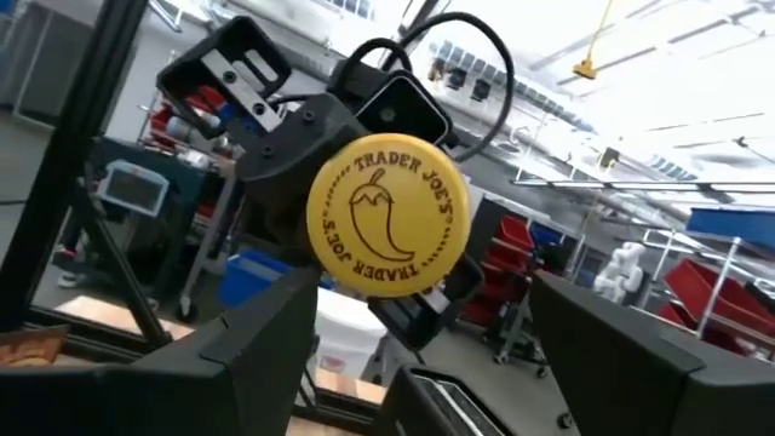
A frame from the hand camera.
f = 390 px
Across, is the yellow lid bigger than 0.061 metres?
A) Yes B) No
B)
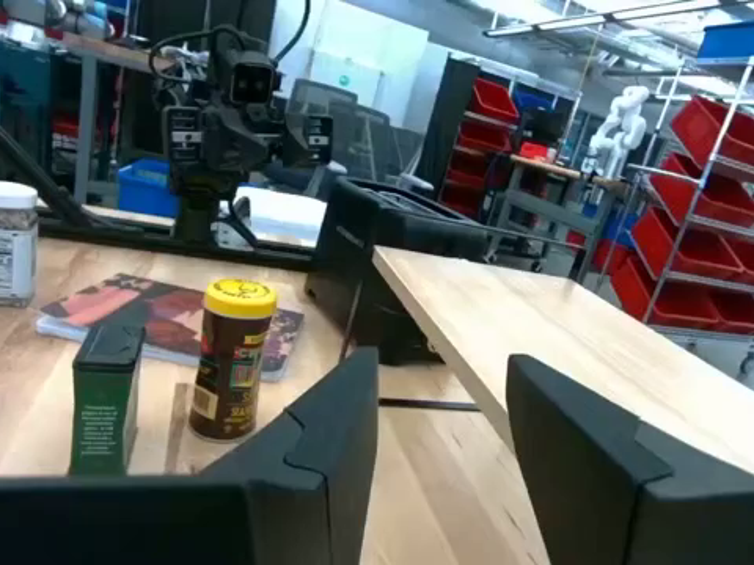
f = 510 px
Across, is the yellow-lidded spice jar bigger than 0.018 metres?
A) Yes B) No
A)
